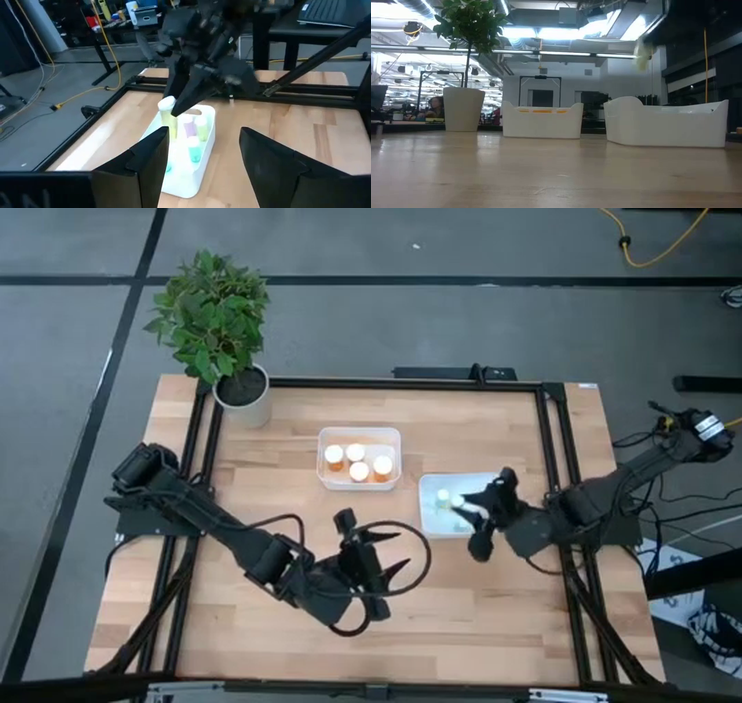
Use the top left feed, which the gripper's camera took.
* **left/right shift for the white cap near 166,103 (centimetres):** left by 4.1
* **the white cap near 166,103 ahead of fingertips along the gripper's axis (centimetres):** 16.7
